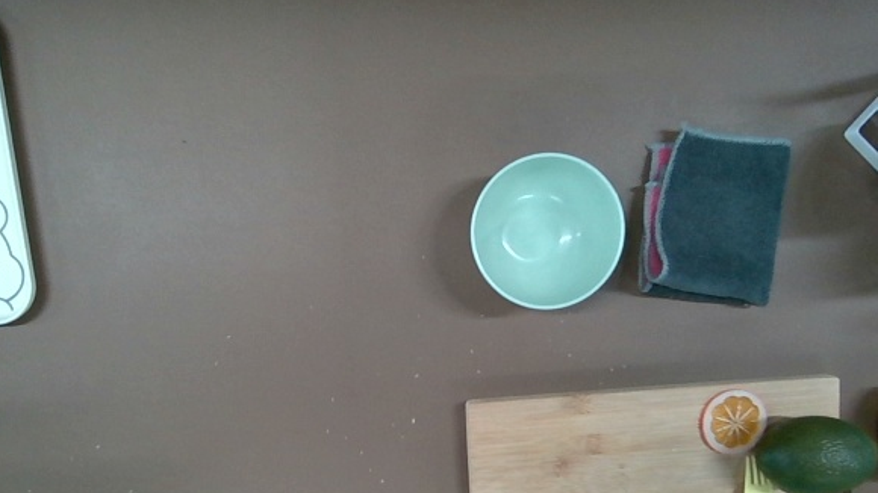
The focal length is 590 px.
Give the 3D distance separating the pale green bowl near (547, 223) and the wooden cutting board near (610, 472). 22.8 cm
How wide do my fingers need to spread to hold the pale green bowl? 11.9 cm
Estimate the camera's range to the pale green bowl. 49.2 cm
